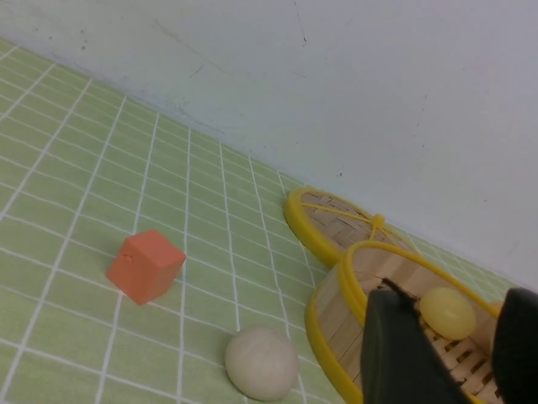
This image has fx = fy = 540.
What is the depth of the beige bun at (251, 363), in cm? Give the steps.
True size ~ 5.1 cm
Edge pixels: (224, 363), (299, 363)
Size in the image = 299 - 224 = 75 px
Depth = focal length * true size / size in the image = 540 * 5.1 / 75 = 36.7 cm
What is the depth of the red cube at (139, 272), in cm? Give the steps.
True size ~ 4.8 cm
Edge pixels: (123, 292), (168, 240)
Size in the image = sqrt((168 - 123)**2 + (292 - 240)**2) = 69 px
Depth = focal length * true size / size in the image = 540 * 4.8 / 69 = 37.6 cm
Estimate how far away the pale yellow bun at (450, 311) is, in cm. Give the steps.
True size ~ 4.3 cm
Edge pixels: (432, 330), (464, 298)
Size in the image = sqrt((464 - 432)**2 + (330 - 298)**2) = 45 px
Depth = focal length * true size / size in the image = 540 * 4.3 / 45 = 51.6 cm
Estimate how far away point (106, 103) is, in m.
0.708
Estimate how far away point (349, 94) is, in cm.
79.6
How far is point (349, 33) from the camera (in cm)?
75.2
